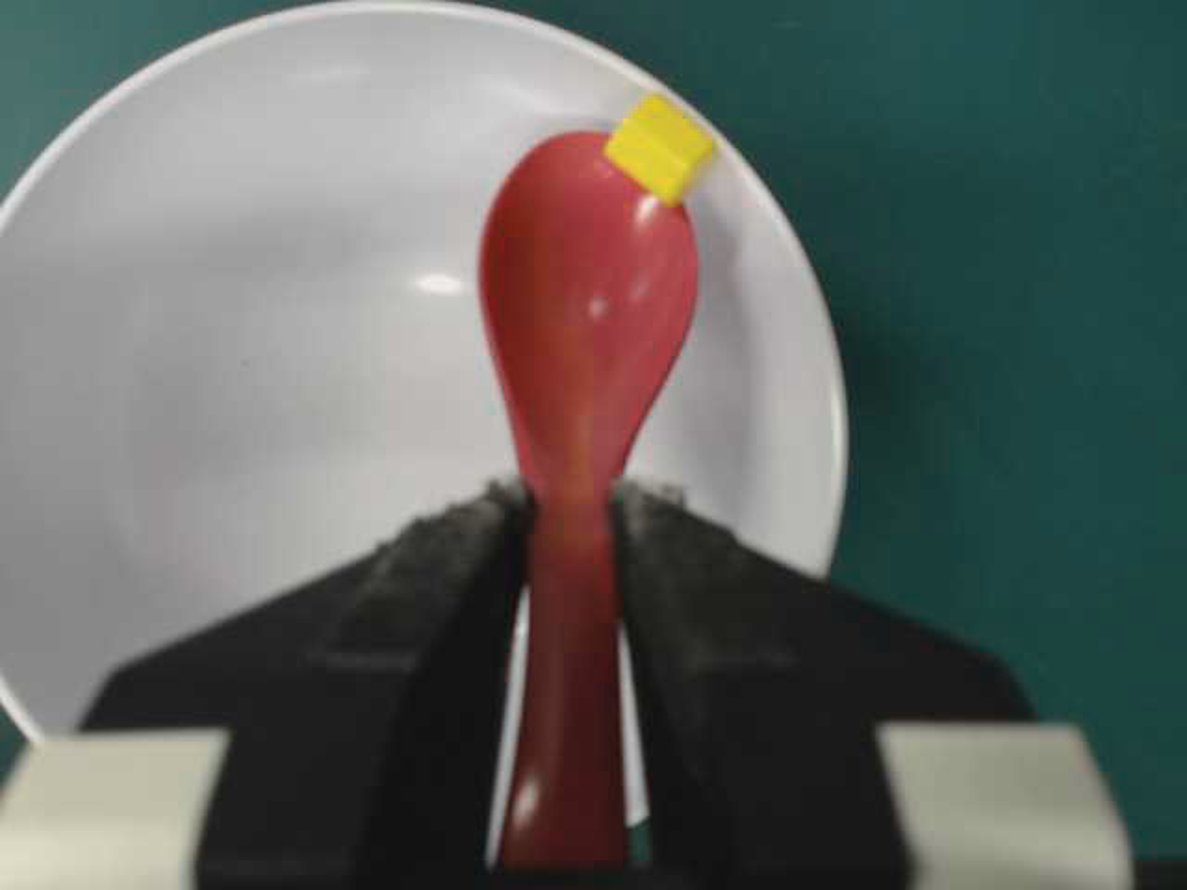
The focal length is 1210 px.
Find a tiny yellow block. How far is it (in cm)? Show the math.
Pixel: (657, 147)
Edges: (625, 120), (696, 175)
Size in pixels = sqrt((696 - 625)**2 + (175 - 120)**2) = 90 px
True size ~ 1.5 cm
Depth = focal length * true size / size in pixels = 1210 * 1.5 / 90 = 20.2 cm
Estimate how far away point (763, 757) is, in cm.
7.8
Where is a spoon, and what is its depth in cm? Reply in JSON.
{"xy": [587, 258], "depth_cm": 19.1}
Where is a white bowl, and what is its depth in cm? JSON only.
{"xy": [249, 381], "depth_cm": 24.5}
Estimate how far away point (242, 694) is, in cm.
8.4
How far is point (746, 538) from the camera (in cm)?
21.8
